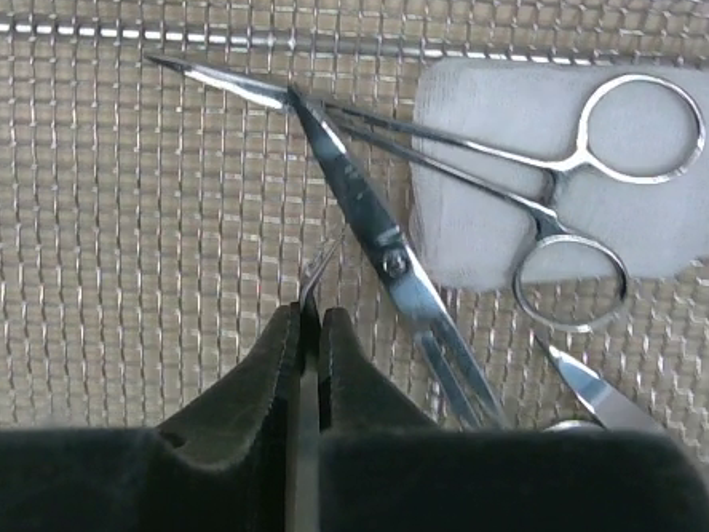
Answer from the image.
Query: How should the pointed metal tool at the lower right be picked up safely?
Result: Grasp it away from its sharp-looking tip and keep the point directed away from people.
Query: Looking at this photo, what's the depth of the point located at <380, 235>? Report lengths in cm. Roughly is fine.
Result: 15 cm.
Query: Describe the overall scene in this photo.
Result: Several shiny metal instruments, including scissor-like tools with finger rings, lie on a woven wire mesh surface. A white pad sits at the upper right, and a thin metal rod runs across the top. The dark jaws of a gripper reach in from the bottom edge.
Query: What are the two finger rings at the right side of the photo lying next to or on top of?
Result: They lie over and beside a white gauze-like pad.
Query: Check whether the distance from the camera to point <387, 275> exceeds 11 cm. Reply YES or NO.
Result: YES.
